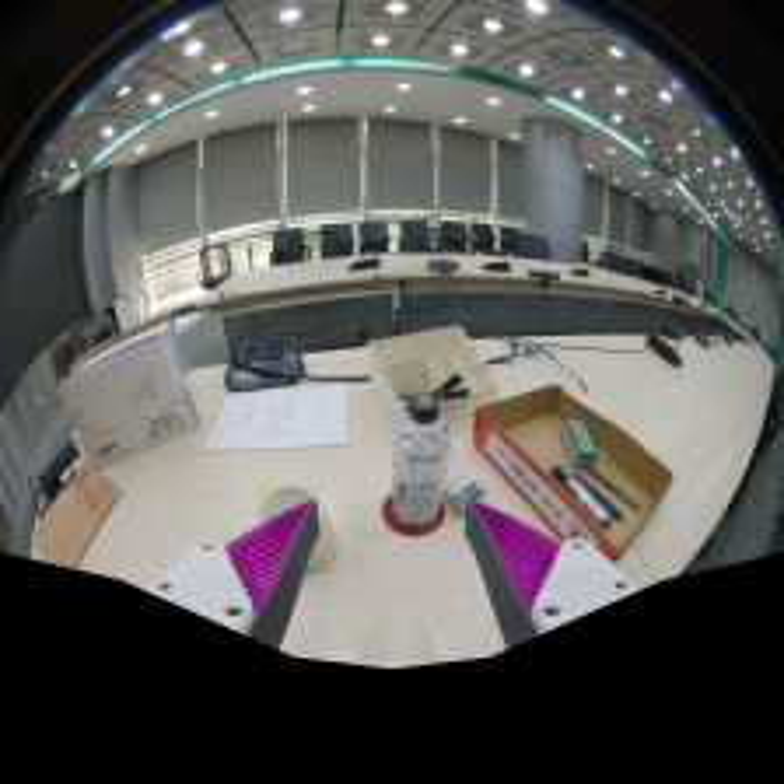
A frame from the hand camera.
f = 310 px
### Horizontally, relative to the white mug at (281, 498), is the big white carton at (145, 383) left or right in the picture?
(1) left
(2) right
(1) left

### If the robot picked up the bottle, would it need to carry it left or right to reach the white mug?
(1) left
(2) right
(1) left

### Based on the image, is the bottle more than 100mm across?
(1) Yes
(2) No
(2) No

